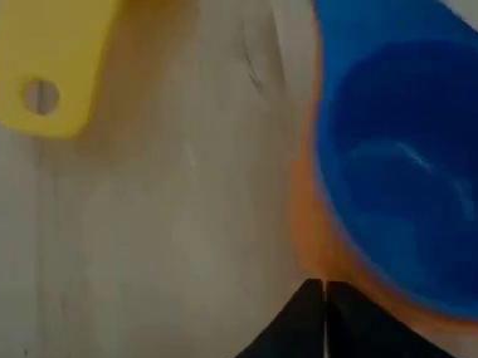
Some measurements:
1. From the fingertips, how far forward (along the gripper axis) is the blue cup at x=457, y=162?
5.2 cm.
2. Quick one: lateral offset from the jaws to the blue cup at x=457, y=162?
Right by 5.0 cm.
3. According to the camera on the gripper, do we move up or down to point at the blue cup at x=457, y=162?
Up.
